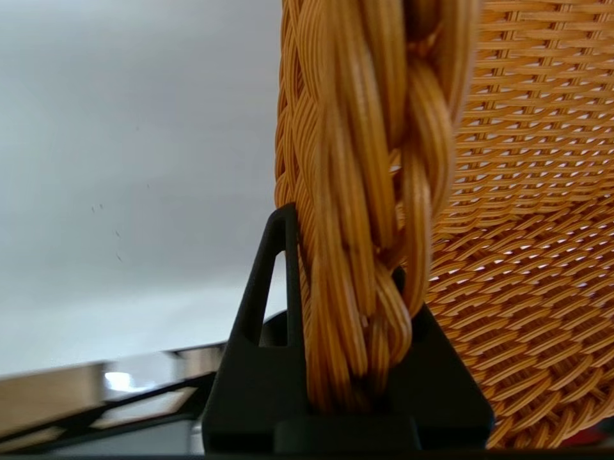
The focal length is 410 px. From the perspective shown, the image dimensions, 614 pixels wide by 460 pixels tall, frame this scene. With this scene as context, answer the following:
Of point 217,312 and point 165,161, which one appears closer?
point 165,161

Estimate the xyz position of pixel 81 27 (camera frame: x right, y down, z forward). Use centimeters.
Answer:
(-10.1, -9.1, 18.1)

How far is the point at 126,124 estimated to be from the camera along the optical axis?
0.681 feet

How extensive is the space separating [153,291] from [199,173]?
0.276ft

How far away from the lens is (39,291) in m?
0.229

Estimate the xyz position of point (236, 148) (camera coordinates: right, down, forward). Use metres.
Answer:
(-0.041, -0.047, 0.237)

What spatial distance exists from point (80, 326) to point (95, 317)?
0.035ft

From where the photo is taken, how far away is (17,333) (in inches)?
9.28

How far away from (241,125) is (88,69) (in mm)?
80

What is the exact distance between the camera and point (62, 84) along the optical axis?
18.8cm

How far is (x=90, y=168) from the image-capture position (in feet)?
0.690

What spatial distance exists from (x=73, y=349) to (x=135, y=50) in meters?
0.186

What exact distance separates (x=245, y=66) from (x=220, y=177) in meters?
0.063

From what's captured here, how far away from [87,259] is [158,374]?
109 mm

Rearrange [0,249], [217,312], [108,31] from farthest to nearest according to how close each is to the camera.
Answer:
[217,312] → [0,249] → [108,31]

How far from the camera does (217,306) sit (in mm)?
285

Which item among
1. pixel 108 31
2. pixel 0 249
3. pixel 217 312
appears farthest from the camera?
pixel 217 312

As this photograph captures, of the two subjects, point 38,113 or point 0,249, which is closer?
point 38,113

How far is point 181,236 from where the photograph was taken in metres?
0.249

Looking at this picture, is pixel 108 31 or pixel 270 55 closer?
pixel 108 31

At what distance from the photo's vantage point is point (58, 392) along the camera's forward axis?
26.6 centimetres

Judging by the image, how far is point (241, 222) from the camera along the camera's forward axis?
10.31 inches

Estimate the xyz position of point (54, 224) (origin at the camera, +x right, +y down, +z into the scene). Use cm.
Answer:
(-13.6, -0.3, 21.6)
